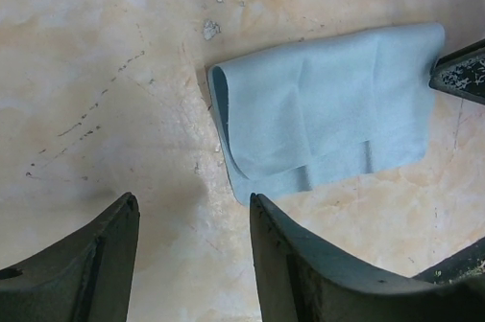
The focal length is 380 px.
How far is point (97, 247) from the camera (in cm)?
9.3
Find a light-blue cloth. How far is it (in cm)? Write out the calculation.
Pixel: (316, 112)
Edges: (320, 39), (354, 176)
Size in pixels = √((354 − 320)² + (176 − 39)²) = 141 px
Actual size ≈ 7.4 cm
Depth = focal length × actual size ÷ size in pixels = 380 × 7.4 ÷ 141 = 19.9 cm
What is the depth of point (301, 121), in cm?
18.3
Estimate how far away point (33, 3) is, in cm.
14.0
